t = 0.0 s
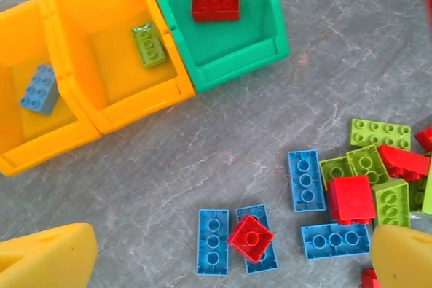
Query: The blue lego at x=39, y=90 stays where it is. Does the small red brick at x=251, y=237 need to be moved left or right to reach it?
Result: Left
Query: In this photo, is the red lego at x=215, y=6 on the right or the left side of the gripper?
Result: Left
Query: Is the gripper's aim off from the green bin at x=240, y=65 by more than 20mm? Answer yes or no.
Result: No
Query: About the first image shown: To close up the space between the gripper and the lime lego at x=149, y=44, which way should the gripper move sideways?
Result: Left
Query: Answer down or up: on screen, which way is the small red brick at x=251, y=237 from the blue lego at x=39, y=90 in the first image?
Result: Down
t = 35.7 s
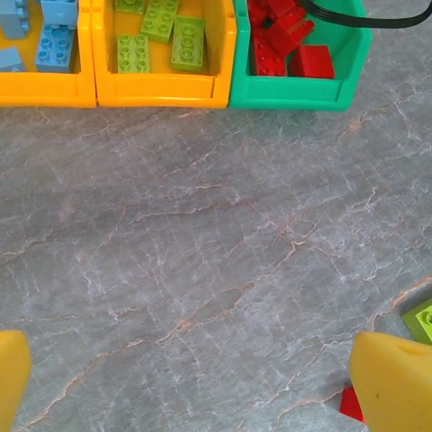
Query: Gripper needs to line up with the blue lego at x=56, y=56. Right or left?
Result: Left
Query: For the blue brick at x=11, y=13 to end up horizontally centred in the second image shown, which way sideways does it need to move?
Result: Right
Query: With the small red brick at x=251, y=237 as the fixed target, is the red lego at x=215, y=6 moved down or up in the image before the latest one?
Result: Down
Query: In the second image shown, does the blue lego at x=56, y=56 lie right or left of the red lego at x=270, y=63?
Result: Left
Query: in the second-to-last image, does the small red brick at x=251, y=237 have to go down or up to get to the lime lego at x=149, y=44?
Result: Up
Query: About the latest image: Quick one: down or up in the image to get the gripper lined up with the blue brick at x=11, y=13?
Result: Up
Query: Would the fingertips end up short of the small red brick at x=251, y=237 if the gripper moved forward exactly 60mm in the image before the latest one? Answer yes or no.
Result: Yes
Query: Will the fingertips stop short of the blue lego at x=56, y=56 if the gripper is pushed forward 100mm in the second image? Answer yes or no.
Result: Yes
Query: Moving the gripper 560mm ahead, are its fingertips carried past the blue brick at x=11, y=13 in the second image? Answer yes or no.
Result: Yes
